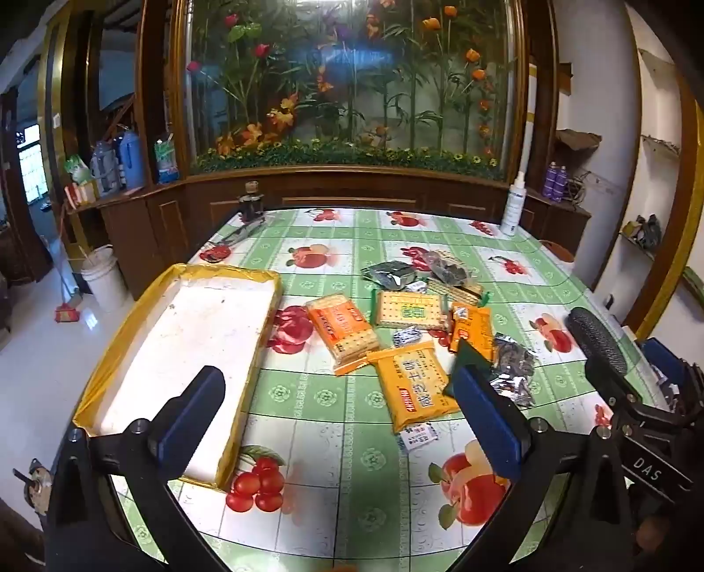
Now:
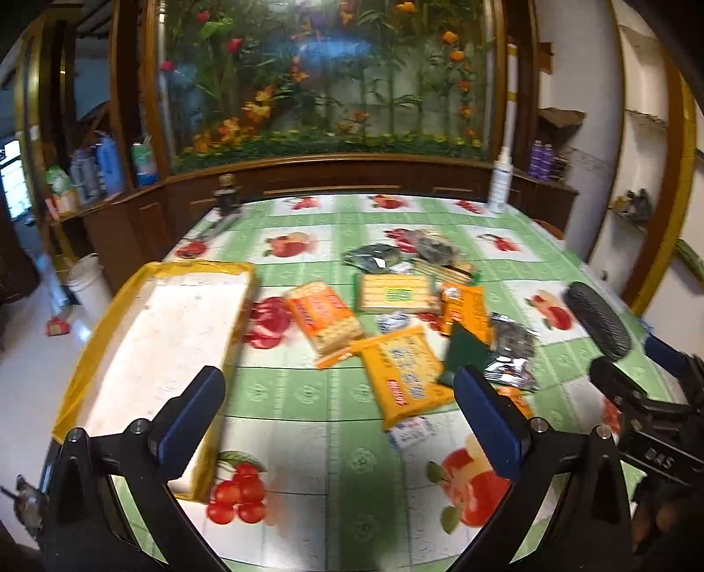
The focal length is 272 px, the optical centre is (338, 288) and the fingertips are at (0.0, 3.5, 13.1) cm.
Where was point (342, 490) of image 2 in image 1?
[353, 484]
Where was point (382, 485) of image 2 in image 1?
[389, 481]
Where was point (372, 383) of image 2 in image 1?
[384, 391]
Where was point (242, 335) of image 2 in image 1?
[266, 340]
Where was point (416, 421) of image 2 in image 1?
[423, 426]
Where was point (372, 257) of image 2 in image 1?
[389, 274]
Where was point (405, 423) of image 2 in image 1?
[413, 428]
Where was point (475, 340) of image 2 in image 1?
[480, 357]
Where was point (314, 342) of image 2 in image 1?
[334, 350]
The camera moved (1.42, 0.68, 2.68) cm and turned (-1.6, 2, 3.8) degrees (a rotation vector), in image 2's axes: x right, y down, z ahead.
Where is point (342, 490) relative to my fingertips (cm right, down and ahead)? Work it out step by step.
In image 1: (353, 484)
Lens distortion: noticeable, but triangulation still works here
With the camera's turn undone = (353, 484) rotated by (1.6, -2, -3.8) degrees = (356, 471)
Shift in y = 471 - 490 = -19 px
Pixels from centre = 471 - 288 = 183 px
Depth = (focal length * move down - pixels from centre * move ahead) / shift = (272 * 0.68 - 183 * 2.68) / (-19) = (184.96 - 490.44) / (-19) = -305.48 / (-19) = 16.1 cm
Right of the camera ≈ 0.3 cm
Down from the camera ≈ 15.0 cm
From the fingertips = (right, down, depth) - fingertips = (0.3, 15.0, 16.1) - (0.0, 3.5, 13.1) = (0.3, 11.5, 3.0) cm
Is that point where the fingertips would close? no
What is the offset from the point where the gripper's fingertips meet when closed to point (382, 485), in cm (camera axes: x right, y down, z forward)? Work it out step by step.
In image 1: (389, 481)
Lens distortion: too large to triangulate
Estimated depth ≈ 16.8 cm
Right of the camera ≈ 3.4 cm
Down from the camera ≈ 15.2 cm
From the fingertips = (right, down, depth) - fingertips = (3.4, 15.2, 16.8) - (0.0, 3.5, 13.1) = (3.4, 11.7, 3.7) cm
Is that point where the fingertips would close? no
